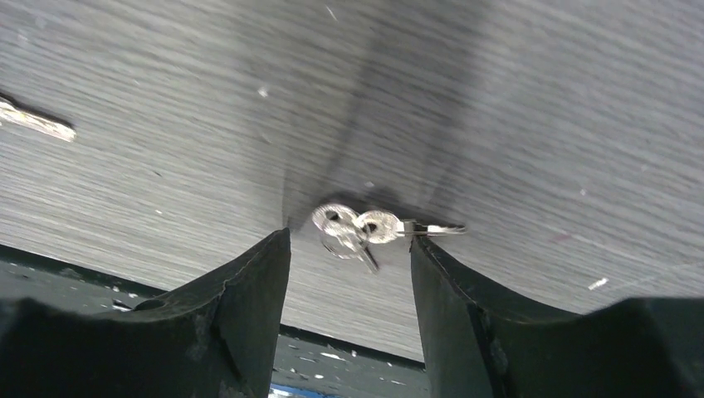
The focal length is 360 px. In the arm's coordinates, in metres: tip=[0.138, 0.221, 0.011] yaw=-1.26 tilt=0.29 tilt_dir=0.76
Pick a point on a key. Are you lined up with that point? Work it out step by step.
Key: at (13, 115)
Spot straight below the gripper: (347, 236)
Gap right in the image ≈ -0.121 m
Gap up in the image ≈ 0.048 m
Image right, in the arm's axes = (cos(yaw), sin(yaw)) = (cos(-1.26), sin(-1.26)) = (0.306, -0.952)
Image up, in the arm's axes = (-sin(yaw), cos(yaw)) = (0.952, 0.306)
Move = gap right · image right + gap up · image up = -0.121 · (0.306, -0.952) + 0.048 · (0.952, 0.306) = (0.009, 0.130) m
New position = tip + move = (0.138, 0.221) + (0.009, 0.130) = (0.147, 0.351) m
Length of the move = √(0.009² + 0.130²) = 0.130 m
Lined up (within 0.02 m)? 0.130 ≥ 0.02, so no
